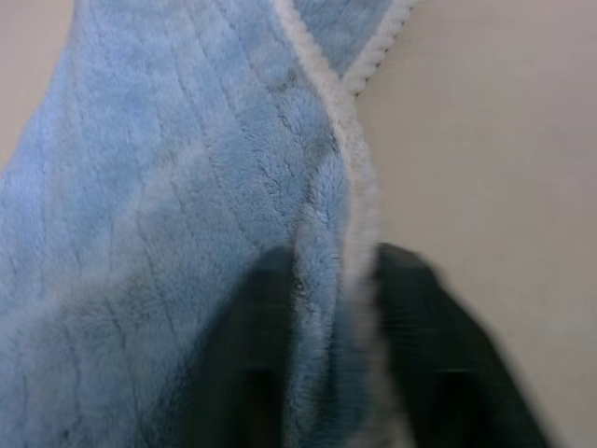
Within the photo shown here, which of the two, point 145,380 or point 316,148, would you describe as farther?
point 316,148

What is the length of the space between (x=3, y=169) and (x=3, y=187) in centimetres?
1.3

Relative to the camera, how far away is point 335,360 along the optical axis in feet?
0.26

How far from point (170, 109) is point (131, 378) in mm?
89

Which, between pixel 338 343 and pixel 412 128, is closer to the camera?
pixel 338 343

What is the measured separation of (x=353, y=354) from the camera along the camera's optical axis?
80 millimetres

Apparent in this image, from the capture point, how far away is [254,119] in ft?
0.38

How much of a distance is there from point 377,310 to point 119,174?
0.09m

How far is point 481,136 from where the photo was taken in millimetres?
110

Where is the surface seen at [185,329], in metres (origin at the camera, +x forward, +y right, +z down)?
(0.087, -0.027, 0.025)

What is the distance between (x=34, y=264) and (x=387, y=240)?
0.338ft

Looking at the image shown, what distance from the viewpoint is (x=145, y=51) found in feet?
0.47

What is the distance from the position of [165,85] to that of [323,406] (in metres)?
0.12

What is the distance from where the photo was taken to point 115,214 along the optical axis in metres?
0.11

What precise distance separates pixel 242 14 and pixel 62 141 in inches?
3.18

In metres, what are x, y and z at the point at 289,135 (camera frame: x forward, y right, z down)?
(0.111, -0.003, -0.027)

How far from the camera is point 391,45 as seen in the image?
0.427 feet

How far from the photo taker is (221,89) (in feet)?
0.41

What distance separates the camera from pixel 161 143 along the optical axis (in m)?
0.12

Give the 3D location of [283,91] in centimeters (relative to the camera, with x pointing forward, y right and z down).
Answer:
(11.9, -0.5, -4.4)

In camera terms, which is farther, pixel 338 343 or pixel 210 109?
pixel 210 109
